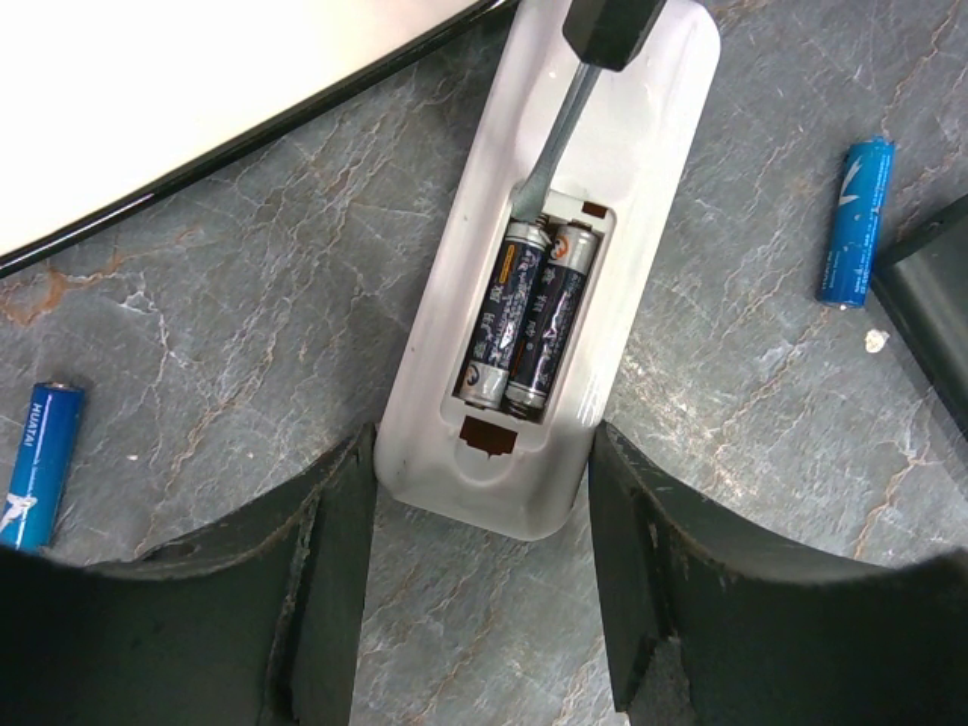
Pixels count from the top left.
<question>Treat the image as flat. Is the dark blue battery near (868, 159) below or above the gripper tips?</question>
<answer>In the image, the dark blue battery near (868, 159) is above the gripper tips.</answer>
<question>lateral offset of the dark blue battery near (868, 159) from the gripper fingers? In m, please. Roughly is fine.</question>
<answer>0.10 meters right, roughly.</answer>
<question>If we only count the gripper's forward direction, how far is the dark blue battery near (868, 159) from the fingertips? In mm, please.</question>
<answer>54 millimeters in the pointing direction.</answer>
